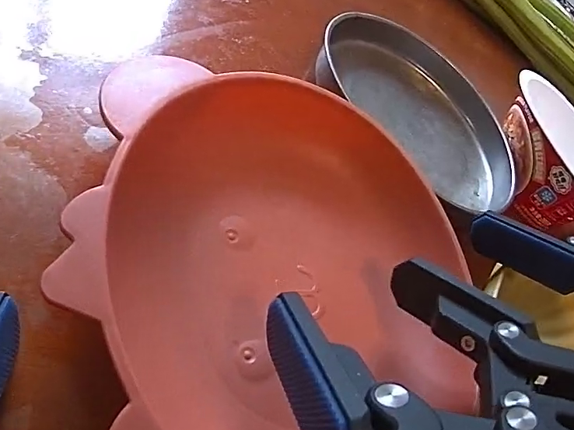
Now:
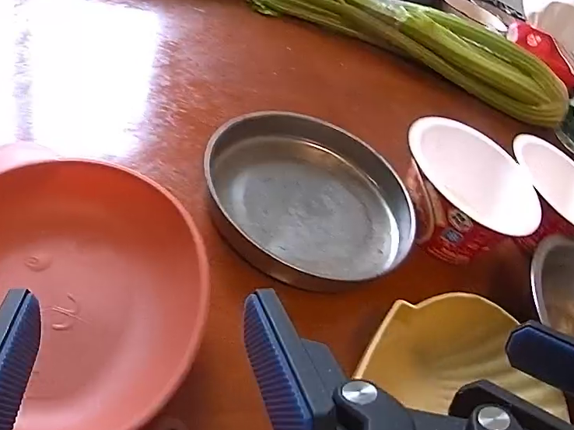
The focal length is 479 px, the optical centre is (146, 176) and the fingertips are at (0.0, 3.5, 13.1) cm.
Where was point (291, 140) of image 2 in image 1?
[393, 55]
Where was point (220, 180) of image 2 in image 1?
[336, 68]
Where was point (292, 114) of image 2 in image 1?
[400, 27]
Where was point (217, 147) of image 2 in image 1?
[331, 36]
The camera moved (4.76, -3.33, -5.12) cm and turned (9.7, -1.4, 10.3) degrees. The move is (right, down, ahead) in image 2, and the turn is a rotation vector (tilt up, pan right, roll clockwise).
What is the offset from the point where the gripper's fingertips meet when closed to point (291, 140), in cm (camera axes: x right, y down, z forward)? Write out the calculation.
Same point in image 1: (393, 55)
Lens distortion: too large to triangulate
Depth: about 32.4 cm
Right of the camera: about 10.1 cm
Down from the camera: about -2.6 cm
From the fingertips = (right, down, depth) - fingertips = (10.1, -2.6, 32.4) - (0.0, 3.5, 13.1) = (10.1, -6.1, 19.3) cm
Between the fingers? no
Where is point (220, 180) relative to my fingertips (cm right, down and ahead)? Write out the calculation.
Same point in image 1: (336, 68)
Lens distortion: too large to triangulate
Depth: about 28.9 cm
Right of the camera = (x - centre x) * depth / focal length = (220 - 146) * 28.9 / 479 = 4.5 cm
Down from the camera = (y - centre y) * depth / focal length = (180 - 176) * 28.9 / 479 = 0.2 cm
From the fingertips = (right, down, depth) - fingertips = (4.5, 0.2, 28.9) - (0.0, 3.5, 13.1) = (4.5, -3.3, 15.8) cm
Between the fingers? no
